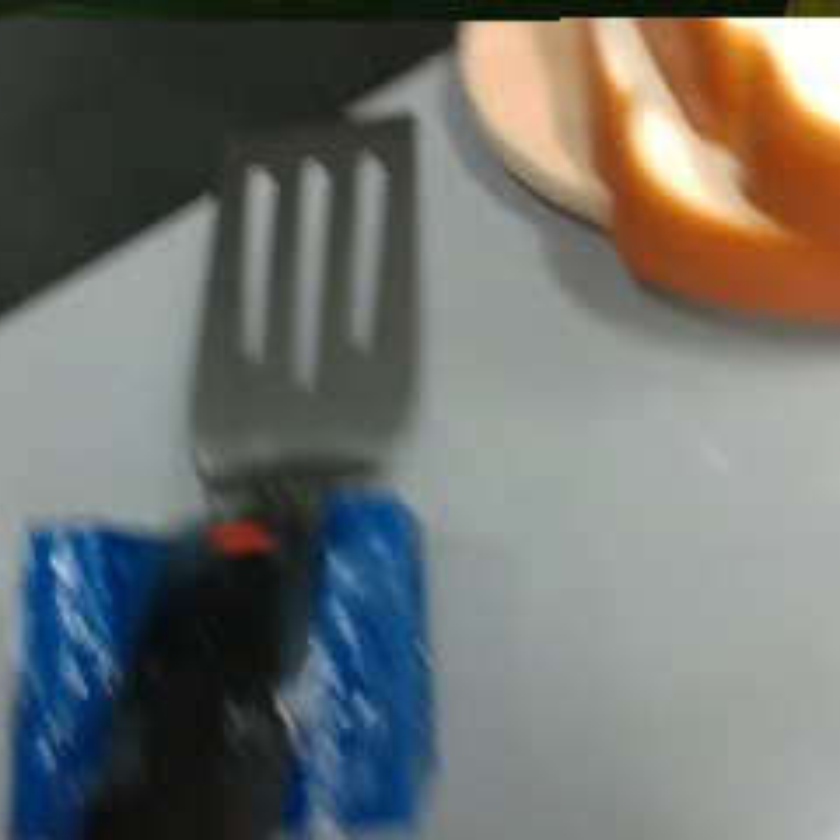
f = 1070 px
Q: Hey, how wide's the metal spatula near (309,344)? Reply in plain English.
A: That'd be about 0.041 meters.
